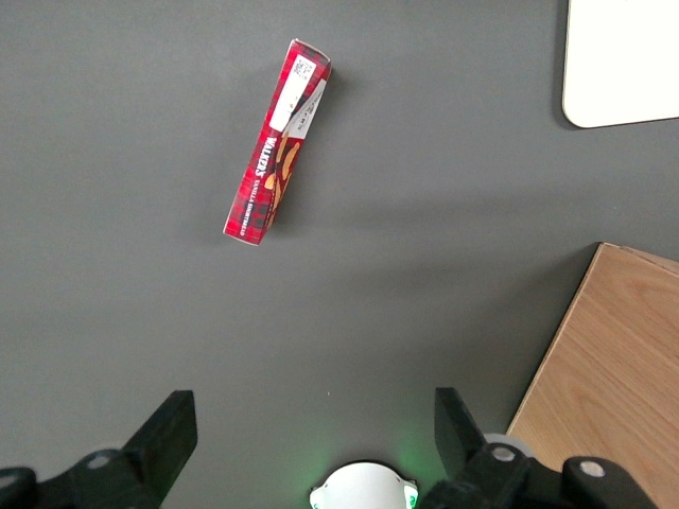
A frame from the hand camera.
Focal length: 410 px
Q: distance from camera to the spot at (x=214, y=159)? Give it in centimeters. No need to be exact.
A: 52
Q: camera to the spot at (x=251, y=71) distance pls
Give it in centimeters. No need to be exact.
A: 49
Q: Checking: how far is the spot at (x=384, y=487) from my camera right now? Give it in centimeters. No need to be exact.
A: 67
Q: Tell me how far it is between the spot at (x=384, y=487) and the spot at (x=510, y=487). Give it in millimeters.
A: 660
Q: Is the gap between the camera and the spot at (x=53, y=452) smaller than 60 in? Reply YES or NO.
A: YES
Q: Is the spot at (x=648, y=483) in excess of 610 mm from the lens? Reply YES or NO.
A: NO
